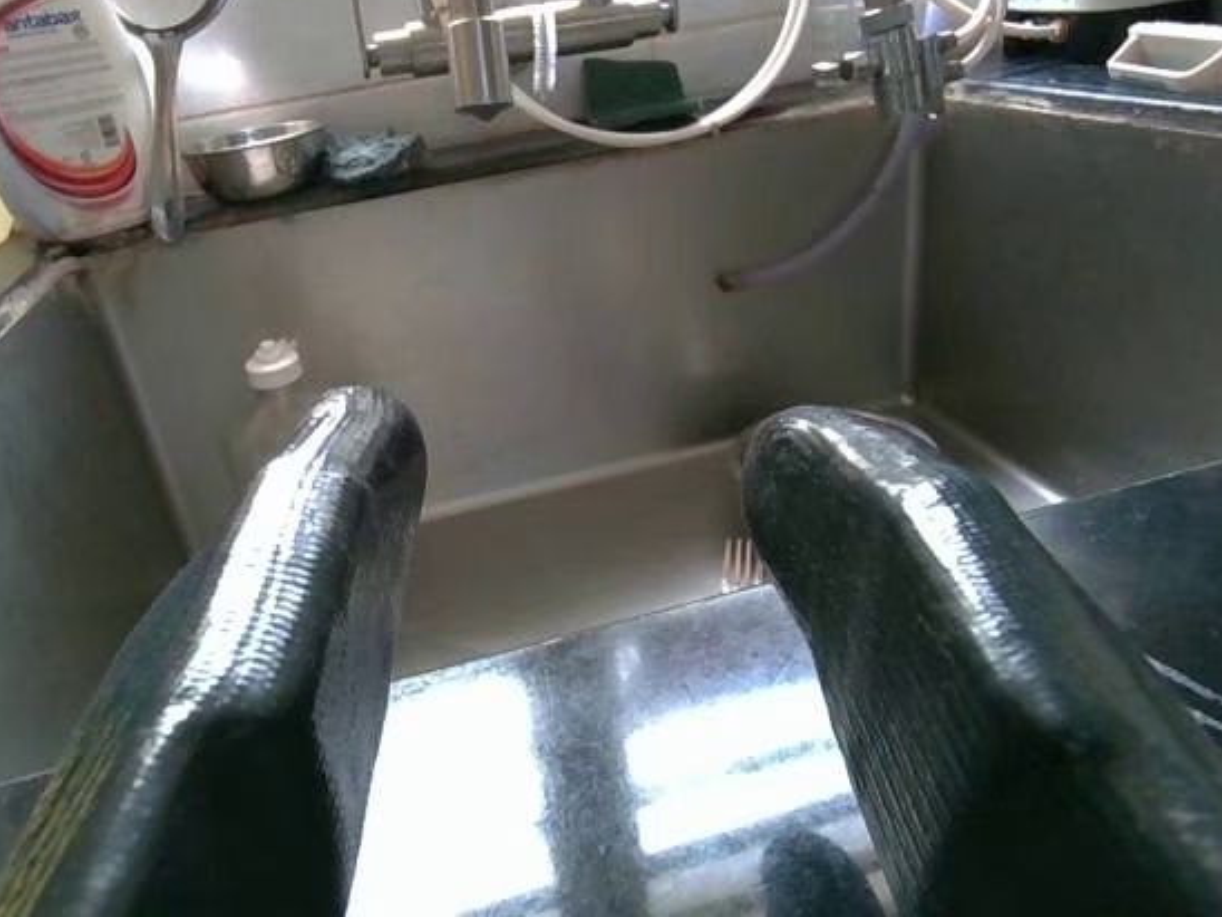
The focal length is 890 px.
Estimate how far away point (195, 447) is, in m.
0.55
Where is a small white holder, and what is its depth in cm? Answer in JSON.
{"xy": [1191, 59], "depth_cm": 42.8}
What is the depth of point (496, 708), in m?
0.13
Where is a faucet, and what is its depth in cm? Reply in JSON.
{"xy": [906, 68], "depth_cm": 43.3}
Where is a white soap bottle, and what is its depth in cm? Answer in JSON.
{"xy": [43, 68], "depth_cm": 46.1}
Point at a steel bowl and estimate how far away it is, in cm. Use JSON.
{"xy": [270, 159], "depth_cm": 50.3}
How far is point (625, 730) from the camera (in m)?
0.12
